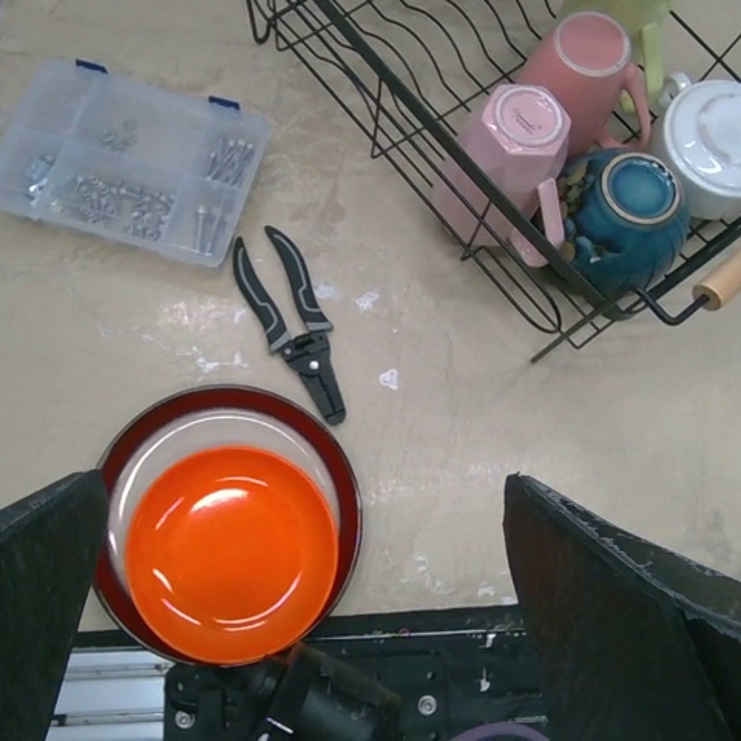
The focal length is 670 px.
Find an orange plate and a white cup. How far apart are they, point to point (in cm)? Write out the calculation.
Orange plate: pixel (229, 559), depth ≈ 48.6 cm
White cup: pixel (720, 139), depth ≈ 52.2 cm
Gap in the image plane ≈ 49.8 cm
Depth gap = 52.2 - 48.6 = 3.6 cm
Total distance = √(gap in the image plane² + depth gap²) = √(49.8² + 3.6²) = 49.9 cm
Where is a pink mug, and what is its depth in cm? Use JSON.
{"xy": [579, 65], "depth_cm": 47.7}
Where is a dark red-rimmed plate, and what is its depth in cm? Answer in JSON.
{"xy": [210, 397], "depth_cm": 51.2}
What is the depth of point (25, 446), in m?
0.516
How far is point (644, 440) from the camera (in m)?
0.540
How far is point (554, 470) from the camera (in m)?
0.532
